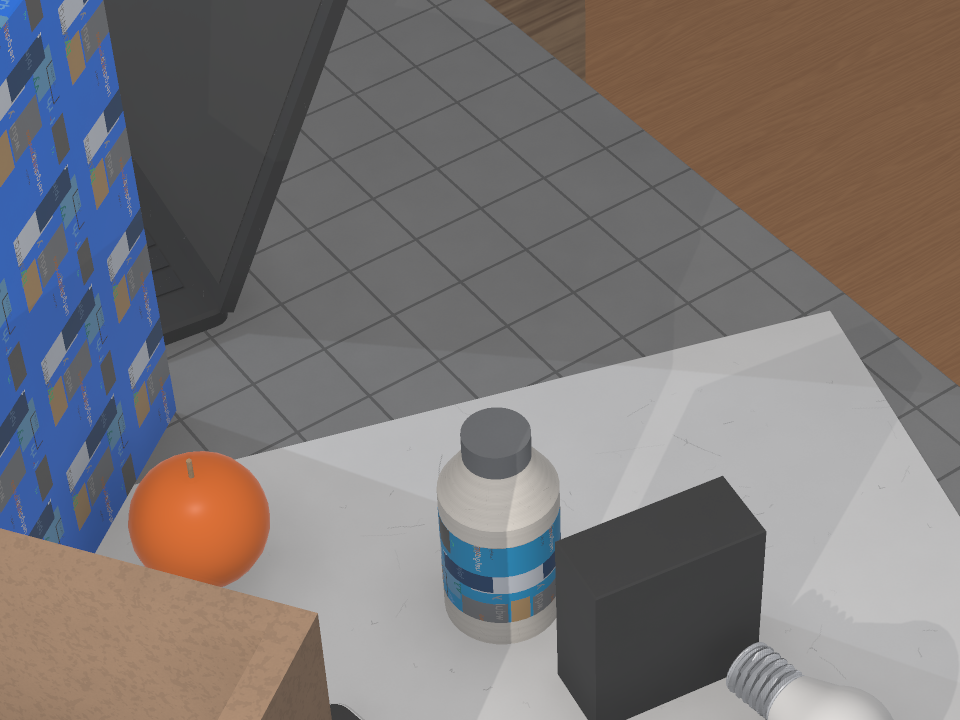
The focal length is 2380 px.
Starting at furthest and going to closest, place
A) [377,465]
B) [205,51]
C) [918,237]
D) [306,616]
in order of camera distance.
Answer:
[918,237] > [205,51] > [377,465] > [306,616]

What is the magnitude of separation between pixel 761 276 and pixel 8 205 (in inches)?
17.10

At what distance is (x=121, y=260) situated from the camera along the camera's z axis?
1.074 meters

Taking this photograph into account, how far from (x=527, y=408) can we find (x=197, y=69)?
249 mm

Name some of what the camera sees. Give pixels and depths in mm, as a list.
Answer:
- bottle (499,530): 1010 mm

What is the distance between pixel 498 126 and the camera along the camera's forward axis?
4.357 feet

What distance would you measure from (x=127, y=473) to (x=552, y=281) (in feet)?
0.816

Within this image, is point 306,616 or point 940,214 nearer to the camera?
point 306,616

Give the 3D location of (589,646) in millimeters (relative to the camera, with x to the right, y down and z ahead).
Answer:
(46, 119, 992)

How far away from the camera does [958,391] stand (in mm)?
1166

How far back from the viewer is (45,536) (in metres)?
1.051

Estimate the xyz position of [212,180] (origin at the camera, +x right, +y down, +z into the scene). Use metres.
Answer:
(-0.136, -0.092, 1.216)

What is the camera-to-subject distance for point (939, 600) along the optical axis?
107.1 centimetres

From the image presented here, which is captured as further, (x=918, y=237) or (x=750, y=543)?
(x=918, y=237)

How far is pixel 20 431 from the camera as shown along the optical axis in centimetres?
100.6

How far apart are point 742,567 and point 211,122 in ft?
1.282

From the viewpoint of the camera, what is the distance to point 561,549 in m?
0.984

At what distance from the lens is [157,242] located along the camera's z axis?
4.100ft
